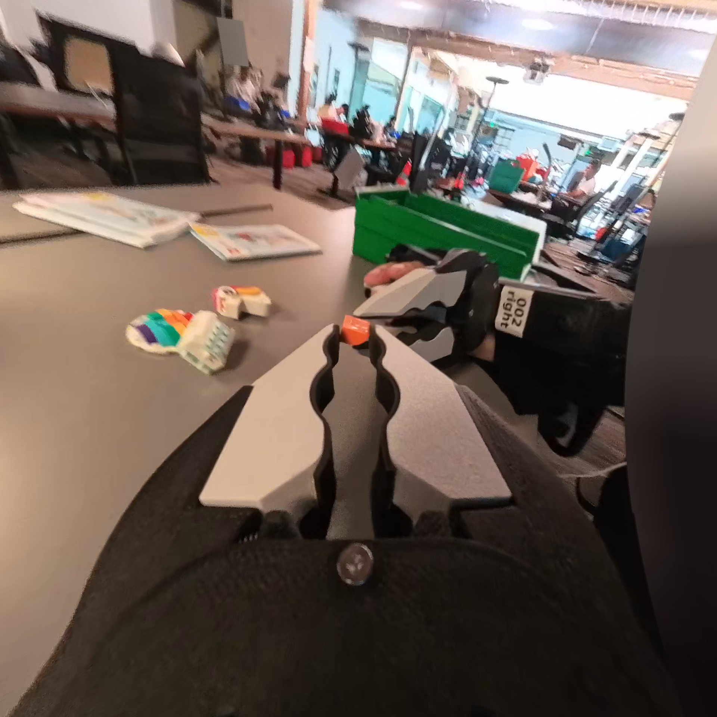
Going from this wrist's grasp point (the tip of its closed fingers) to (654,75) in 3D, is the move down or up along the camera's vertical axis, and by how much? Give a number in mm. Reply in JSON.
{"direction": "up", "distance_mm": 4043}

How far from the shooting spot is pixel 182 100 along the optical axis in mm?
1658

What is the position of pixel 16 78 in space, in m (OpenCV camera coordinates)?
(-3.451, -2.825, 3.036)

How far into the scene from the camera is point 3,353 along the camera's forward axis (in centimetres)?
22.6

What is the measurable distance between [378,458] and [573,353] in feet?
0.53

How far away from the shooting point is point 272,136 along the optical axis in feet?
8.75

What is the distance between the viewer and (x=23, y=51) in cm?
313.8

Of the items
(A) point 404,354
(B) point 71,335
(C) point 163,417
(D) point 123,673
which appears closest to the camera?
(D) point 123,673

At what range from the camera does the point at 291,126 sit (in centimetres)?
475.8

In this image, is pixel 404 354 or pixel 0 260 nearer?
pixel 404 354

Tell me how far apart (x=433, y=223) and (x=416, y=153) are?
195.6 cm

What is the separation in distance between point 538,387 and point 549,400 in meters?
0.02

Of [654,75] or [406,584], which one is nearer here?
[406,584]

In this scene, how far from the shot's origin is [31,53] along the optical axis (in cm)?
272.8

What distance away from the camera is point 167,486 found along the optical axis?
66 mm

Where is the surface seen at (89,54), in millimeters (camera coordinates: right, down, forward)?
(-1530, -1730, 1714)

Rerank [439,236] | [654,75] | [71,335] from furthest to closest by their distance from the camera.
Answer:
[654,75]
[439,236]
[71,335]

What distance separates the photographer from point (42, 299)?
0.922ft

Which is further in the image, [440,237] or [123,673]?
[440,237]

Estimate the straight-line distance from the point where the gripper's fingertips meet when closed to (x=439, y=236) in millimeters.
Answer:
355

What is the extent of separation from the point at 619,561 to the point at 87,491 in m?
0.35

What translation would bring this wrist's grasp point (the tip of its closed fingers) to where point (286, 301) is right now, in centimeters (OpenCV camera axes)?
(-8.9, -5.5, 22.1)

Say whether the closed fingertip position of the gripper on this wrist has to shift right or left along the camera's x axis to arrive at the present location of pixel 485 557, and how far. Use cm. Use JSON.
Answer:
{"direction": "right", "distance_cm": 2.1}

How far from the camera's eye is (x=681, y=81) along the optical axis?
4203mm

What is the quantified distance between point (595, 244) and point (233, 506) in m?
6.18

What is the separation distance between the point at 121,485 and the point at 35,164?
4.22 metres

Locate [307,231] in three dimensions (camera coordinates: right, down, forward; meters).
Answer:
(-0.101, -0.251, 0.594)
